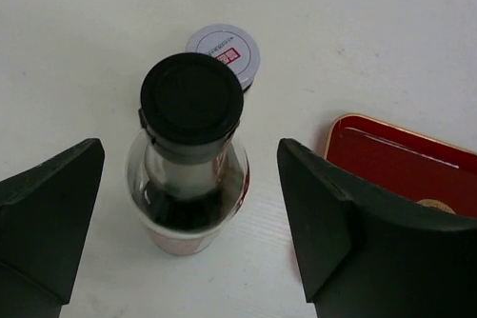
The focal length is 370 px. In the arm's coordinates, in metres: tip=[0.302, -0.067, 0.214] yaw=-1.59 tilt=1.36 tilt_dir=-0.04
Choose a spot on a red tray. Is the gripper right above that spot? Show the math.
Red tray: at (437, 174)
Going straight down, the gripper lands at: (188, 147)
Gap right in the picture ≈ 0.260 m
Gap up in the picture ≈ 0.052 m (as if seen from straight overhead; perspective puts the point's pixel below the landing spot)
Picture right, in the arm's axes = (cos(yaw), sin(yaw)) = (cos(-1.59), sin(-1.59)) = (-0.019, -1.000)
Picture up, in the arm's axes = (-sin(yaw), cos(yaw)) = (1.000, -0.019)
Move = gap right × picture right + gap up × picture up = 0.260 × (-0.019, -1.000) + 0.052 × (1.000, -0.019) = (0.047, -0.261) m
New position = tip + move = (0.302, -0.067) + (0.047, -0.261) = (0.349, -0.328) m
Distance to move = √(0.047² + (-0.261)²) = 0.265 m
Lined up (within 0.02 m)? 0.265 ≥ 0.02, so no
